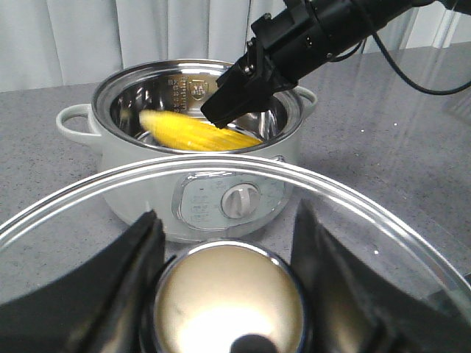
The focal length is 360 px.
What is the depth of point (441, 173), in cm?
56.1
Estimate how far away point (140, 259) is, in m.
0.09
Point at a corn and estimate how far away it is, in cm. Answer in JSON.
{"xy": [179, 132], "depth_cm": 43.3}
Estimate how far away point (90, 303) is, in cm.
6.9
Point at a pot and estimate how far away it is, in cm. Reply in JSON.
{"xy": [204, 206], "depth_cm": 34.1}
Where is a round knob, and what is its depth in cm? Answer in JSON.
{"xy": [241, 200], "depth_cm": 34.4}
